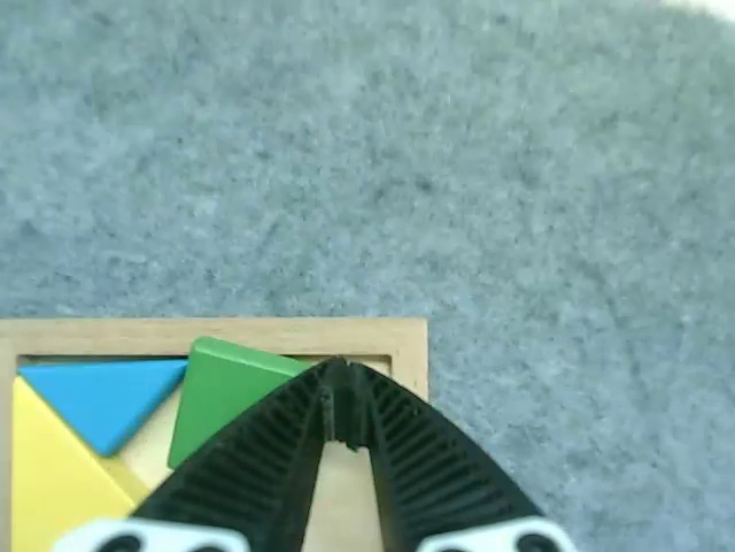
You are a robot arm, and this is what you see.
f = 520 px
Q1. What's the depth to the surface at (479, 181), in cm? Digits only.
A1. 14.9

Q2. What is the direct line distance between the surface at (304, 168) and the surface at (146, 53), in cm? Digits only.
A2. 6.2

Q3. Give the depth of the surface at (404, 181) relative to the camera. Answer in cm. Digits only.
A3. 15.0

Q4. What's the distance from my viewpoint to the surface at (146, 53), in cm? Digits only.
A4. 15.9

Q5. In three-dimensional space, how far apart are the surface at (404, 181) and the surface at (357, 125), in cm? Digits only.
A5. 2.2

